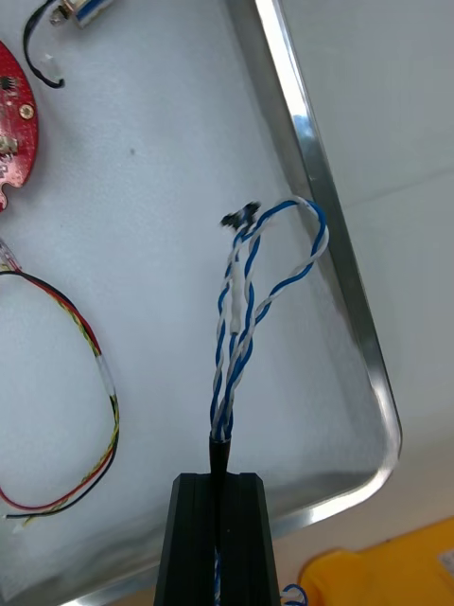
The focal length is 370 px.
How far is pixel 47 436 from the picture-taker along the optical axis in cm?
21.5

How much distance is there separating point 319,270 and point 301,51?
11.7 cm

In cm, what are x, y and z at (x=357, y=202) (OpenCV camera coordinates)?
(7.9, -5.7, 21.2)

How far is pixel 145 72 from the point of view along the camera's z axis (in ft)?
0.619

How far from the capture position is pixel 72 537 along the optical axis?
8.93 inches

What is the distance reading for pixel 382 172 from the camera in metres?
0.211

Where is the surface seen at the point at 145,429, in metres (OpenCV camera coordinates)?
(-0.044, 0.075, 0.220)

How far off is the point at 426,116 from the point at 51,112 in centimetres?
20.3

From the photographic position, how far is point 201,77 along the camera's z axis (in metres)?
0.192

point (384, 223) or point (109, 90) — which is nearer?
point (109, 90)

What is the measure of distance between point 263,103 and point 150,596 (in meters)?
0.311

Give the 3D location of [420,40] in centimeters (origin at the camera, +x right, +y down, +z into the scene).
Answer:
(11.0, -14.3, 20.1)

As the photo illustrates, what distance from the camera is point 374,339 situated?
0.194 meters

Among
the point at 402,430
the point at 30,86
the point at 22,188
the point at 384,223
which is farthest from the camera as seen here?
the point at 402,430

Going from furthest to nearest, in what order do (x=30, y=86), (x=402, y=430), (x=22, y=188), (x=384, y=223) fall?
(x=402, y=430) → (x=384, y=223) → (x=22, y=188) → (x=30, y=86)

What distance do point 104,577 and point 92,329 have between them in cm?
14.2

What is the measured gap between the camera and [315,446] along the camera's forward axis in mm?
234

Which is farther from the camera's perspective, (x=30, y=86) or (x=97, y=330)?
(x=97, y=330)

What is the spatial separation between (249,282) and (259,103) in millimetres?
95

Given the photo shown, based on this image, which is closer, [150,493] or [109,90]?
[109,90]

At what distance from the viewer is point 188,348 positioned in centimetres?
21.5

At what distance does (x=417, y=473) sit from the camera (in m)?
0.249

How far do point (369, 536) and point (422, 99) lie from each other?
0.278m
